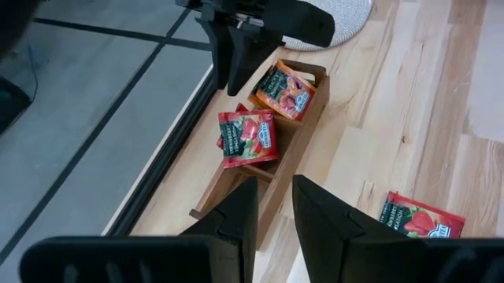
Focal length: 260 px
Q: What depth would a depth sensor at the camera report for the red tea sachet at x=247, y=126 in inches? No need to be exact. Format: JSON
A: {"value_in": 12}
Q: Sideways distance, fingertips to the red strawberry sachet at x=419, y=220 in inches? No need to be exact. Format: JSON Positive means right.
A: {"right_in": 7}
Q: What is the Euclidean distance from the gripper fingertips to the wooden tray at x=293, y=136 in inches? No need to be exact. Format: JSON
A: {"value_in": 9}
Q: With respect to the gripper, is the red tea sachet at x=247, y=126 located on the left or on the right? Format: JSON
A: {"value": "left"}
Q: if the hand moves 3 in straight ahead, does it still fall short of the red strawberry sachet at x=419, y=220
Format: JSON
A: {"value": true}
